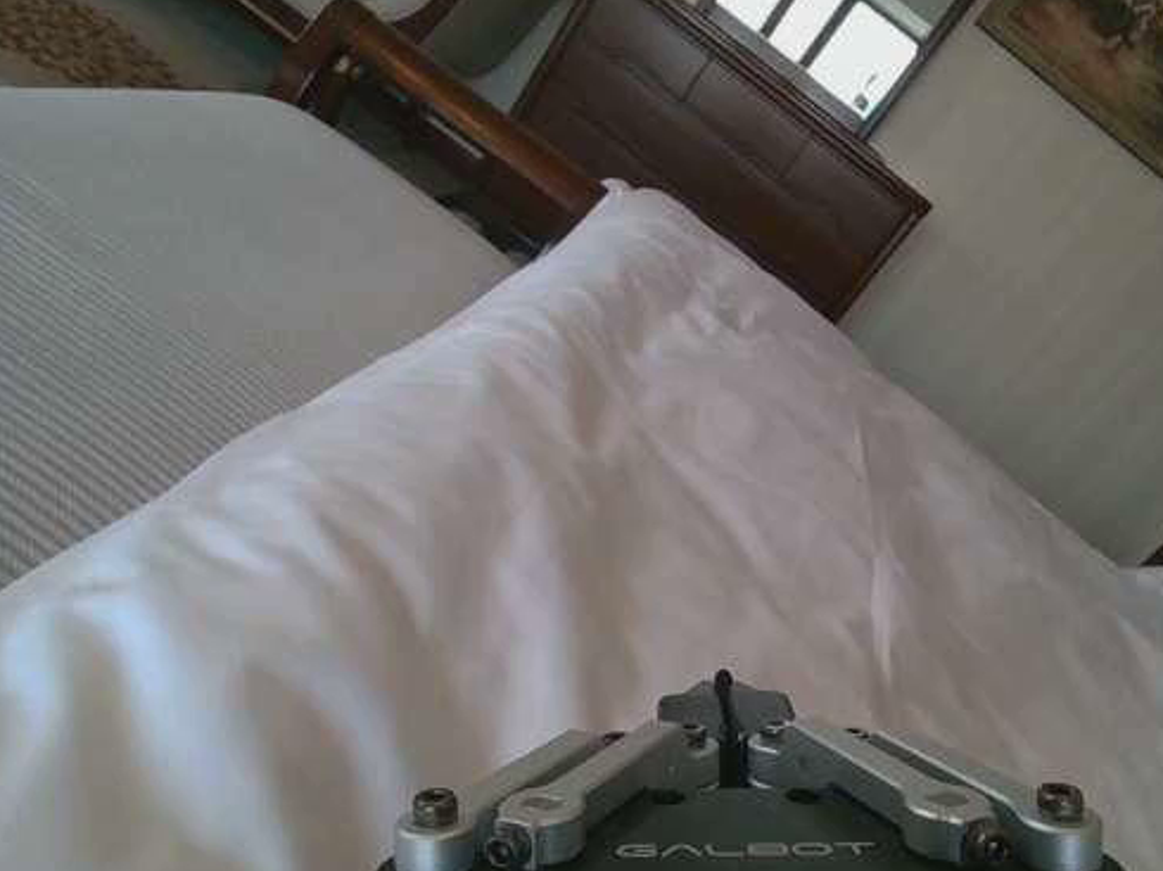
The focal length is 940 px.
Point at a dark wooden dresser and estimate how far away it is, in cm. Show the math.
Location: (649, 96)
Endpoints: (560, 35), (886, 257)
Span in the image = sqrt((886 - 560)^2 + (257 - 35)^2) = 394 px
Physical span ≈ 113.3 cm
Distance from the camera = focal length * physical span / span in the image = 940 * 113.3 / 394 = 270.3 cm
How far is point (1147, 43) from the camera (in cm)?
289.9
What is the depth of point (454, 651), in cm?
32.0
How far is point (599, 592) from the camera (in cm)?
39.8
